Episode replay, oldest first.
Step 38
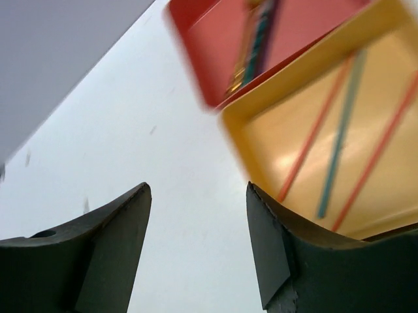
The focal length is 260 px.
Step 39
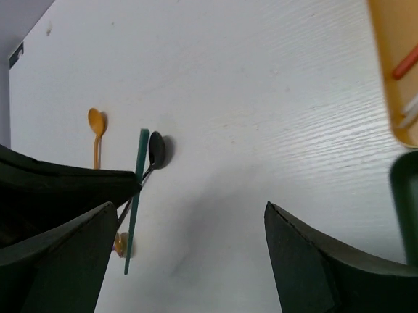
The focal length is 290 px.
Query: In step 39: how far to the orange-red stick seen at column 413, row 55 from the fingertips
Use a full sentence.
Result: The distance separating the orange-red stick seen at column 413, row 55 from the fingertips is 20.1 centimeters.
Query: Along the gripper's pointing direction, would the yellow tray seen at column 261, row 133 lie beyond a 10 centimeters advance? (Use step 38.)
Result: yep
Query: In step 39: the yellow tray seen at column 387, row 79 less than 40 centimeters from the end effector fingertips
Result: yep
